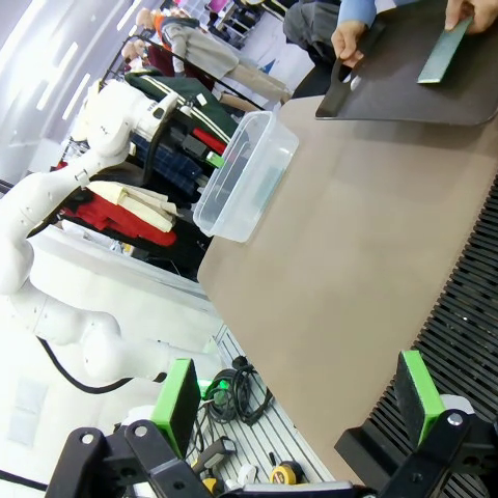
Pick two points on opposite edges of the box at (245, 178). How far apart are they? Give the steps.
Physical span ≈ 29.9 cm
Opposite edges: (215, 235), (277, 119)
Span in pixels = √((277 - 215)² + (235 - 119)²) = 132 px
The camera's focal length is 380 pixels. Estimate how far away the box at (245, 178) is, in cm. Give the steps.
Depth = focal length × physical span / span in pixels = 380 × 29.9 / 132 = 86.1 cm
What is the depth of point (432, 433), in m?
0.090
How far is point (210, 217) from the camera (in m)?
0.999
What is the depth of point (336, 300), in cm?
58.3
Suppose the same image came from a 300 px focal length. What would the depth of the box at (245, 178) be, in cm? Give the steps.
Depth = focal length × physical span / span in pixels = 300 × 29.9 / 132 = 68.0 cm
